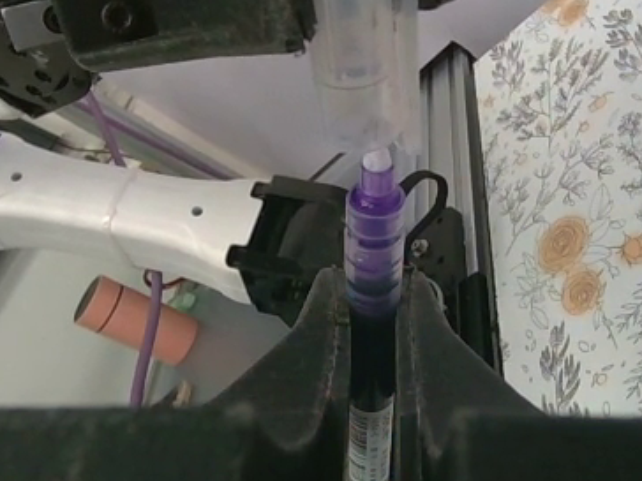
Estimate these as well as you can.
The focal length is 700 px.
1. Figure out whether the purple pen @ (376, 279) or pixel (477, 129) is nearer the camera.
purple pen @ (376, 279)
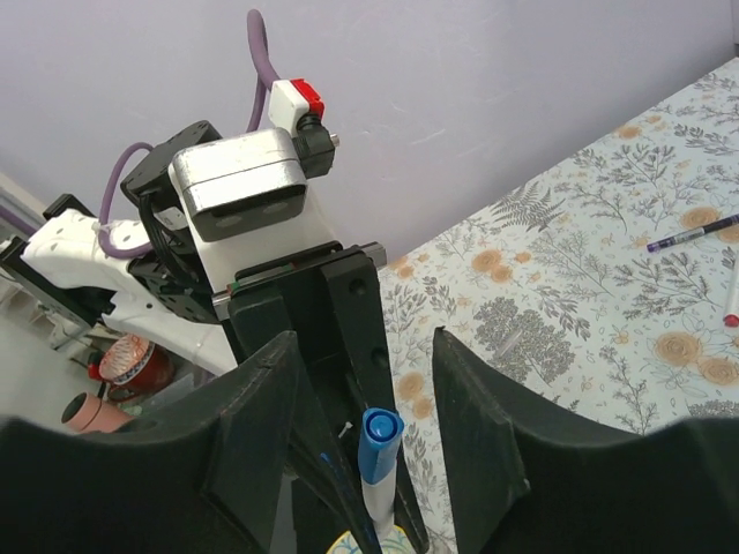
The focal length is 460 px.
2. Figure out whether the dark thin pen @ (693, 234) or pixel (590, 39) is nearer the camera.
dark thin pen @ (693, 234)
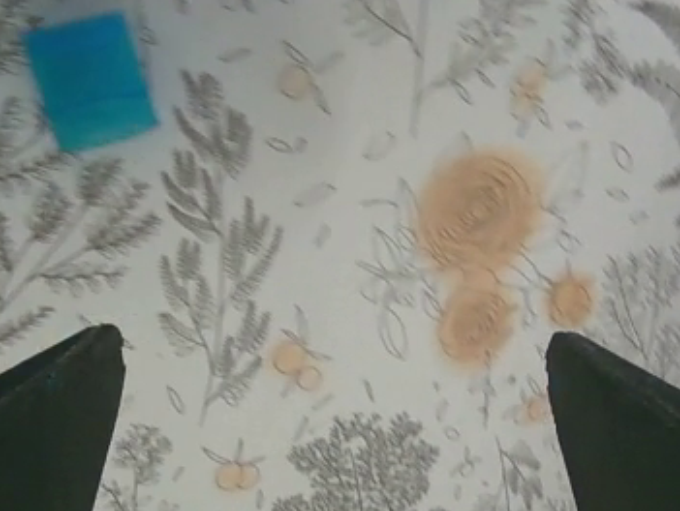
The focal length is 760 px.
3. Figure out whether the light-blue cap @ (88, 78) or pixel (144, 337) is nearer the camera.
light-blue cap @ (88, 78)
